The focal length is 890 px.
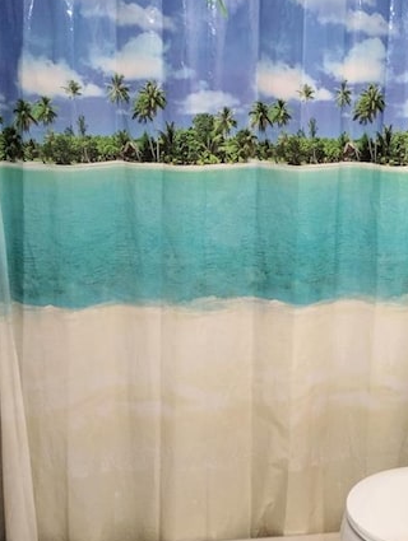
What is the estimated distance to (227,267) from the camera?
7.72 ft

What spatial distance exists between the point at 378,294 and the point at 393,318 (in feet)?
0.28

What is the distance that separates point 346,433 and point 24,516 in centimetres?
88

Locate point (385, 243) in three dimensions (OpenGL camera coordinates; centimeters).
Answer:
(48, 7, -235)

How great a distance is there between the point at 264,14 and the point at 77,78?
495 mm

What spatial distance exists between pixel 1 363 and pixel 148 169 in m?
0.61

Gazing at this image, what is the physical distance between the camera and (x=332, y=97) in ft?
7.35

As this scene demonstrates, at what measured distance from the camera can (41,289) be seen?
7.59ft

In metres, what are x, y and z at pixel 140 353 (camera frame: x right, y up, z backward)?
(-0.16, -0.21, -2.40)

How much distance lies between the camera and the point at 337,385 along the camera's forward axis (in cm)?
248

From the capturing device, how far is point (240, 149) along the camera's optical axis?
227 cm

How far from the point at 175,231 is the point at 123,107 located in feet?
1.13

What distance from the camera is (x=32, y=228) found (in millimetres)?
2267

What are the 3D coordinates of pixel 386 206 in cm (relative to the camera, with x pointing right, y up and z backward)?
(48, 17, -232)

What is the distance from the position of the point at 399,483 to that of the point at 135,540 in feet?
2.63

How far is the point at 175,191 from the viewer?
227 cm

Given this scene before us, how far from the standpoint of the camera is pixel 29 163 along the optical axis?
2213mm

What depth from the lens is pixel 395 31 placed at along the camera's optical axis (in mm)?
2210
